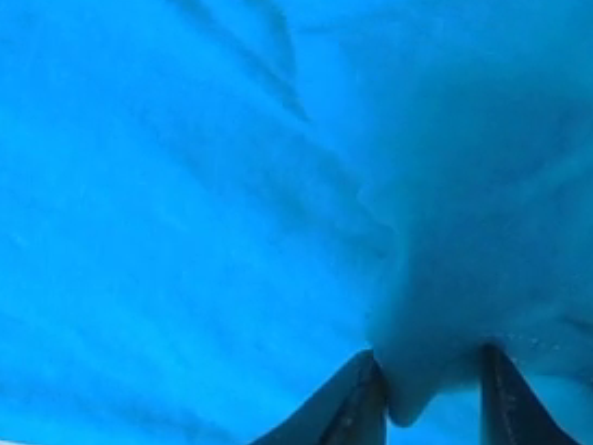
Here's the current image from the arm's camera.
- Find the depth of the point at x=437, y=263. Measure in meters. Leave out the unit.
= 0.140
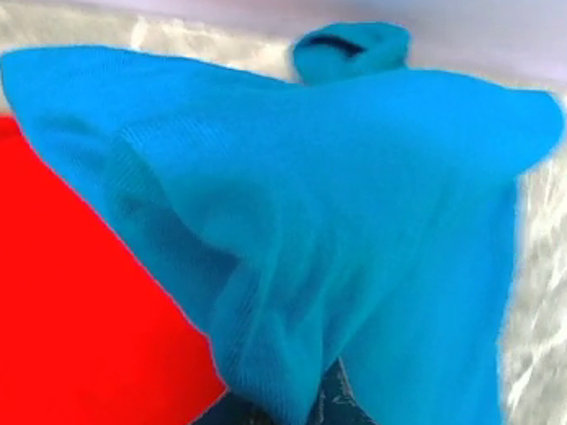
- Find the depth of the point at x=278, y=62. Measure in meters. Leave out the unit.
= 0.316
